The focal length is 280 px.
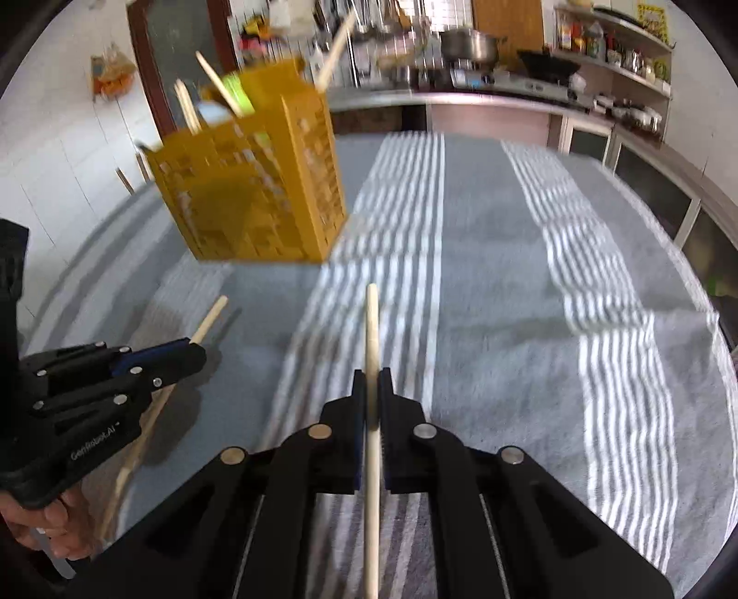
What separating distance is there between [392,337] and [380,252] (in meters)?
0.08

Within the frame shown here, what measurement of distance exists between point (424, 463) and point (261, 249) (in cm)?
20.9

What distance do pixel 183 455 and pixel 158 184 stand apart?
8.71 inches

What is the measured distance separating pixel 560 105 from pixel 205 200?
4.207ft

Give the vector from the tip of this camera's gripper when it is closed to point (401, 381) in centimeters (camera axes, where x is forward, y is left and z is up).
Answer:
(2.2, -1.6, -0.7)

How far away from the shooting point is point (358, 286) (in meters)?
0.20

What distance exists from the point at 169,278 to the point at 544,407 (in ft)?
1.10

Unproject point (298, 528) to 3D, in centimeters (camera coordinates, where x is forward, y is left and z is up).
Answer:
(4.1, 1.4, -4.4)

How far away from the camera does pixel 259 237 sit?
0.21 meters

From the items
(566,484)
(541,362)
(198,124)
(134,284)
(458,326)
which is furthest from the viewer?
(134,284)

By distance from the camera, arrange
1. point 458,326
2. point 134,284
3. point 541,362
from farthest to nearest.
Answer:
point 134,284
point 458,326
point 541,362

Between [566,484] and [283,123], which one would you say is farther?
[283,123]

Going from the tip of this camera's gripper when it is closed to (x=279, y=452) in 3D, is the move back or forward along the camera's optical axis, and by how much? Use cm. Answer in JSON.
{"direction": "back", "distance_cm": 6.4}

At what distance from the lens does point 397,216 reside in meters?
0.25

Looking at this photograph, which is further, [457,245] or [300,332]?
[457,245]

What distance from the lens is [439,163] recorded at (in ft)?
1.05

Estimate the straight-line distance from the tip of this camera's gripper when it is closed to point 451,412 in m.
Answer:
0.05

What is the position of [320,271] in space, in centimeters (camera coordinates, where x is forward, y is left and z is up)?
(21.6, 3.8, 2.4)

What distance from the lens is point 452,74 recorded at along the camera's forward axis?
0.73 metres

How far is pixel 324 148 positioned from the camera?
0.639ft

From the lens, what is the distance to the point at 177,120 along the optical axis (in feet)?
3.70

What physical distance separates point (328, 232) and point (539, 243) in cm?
17.8

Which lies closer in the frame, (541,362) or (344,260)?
(541,362)

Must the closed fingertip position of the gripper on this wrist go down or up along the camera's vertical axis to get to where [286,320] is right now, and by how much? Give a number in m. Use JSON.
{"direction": "up", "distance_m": 0.025}

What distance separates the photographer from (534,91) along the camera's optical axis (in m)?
0.73

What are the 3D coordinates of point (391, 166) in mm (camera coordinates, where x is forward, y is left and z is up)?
(325, -28, 170)

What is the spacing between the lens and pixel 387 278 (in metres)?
0.20
